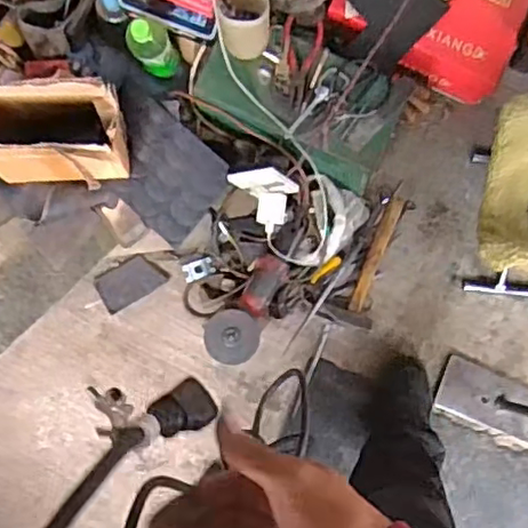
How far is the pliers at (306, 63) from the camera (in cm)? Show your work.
Opposite edges: (296, 20), (293, 108)
True size across the view ≈ 14.1 cm
Apparent size = √((296 - 293)² + (108 - 20)²) = 88 px
Focal length ≈ 680 px
Depth = focal length · true size / apparent size = 680 · 14.1 / 88 = 109.0 cm
